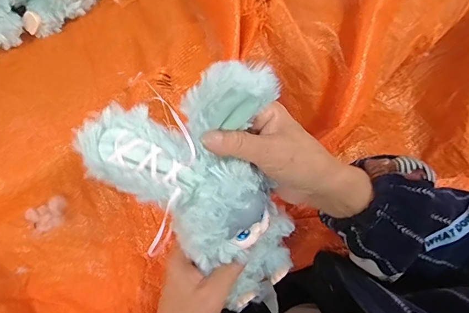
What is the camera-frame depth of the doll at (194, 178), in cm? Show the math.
Edge pixels: (234, 61), (234, 311)
Actual span across the view: about 21.1 cm
Span in pixels = 311 - 61 = 250 px
Focal length: about 370 px
Depth = focal length * actual span / span in pixels = 370 * 21.1 / 250 = 31.2 cm
